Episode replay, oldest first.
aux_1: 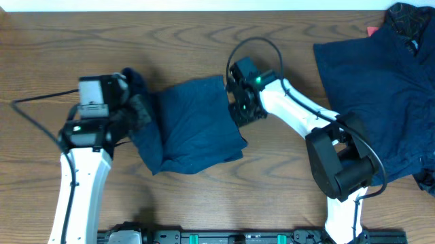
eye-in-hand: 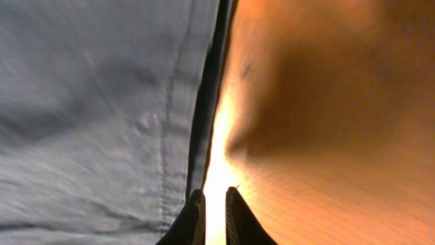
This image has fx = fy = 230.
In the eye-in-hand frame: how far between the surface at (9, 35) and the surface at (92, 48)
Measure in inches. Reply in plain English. The distance from the surface at (9, 35) to the surface at (92, 48) is 1.8 inches.
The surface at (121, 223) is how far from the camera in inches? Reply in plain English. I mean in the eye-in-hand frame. Seen from the camera, the surface at (121, 223) lies at a depth of 5.7 inches.
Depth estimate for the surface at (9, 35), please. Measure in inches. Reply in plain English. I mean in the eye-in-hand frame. In camera coordinates, the surface at (9, 35) has a depth of 4.3 inches.
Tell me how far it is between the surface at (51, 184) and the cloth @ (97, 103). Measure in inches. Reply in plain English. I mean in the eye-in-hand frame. The actual distance between the surface at (51, 184) and the cloth @ (97, 103) is close to 2.9 inches.
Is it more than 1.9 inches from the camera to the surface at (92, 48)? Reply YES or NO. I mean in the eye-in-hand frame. YES.
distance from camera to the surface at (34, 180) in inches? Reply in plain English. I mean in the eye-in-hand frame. The distance between the lens and the surface at (34, 180) is 5.6 inches.
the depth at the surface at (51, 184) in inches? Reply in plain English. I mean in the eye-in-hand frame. The distance from the camera to the surface at (51, 184) is 5.6 inches.
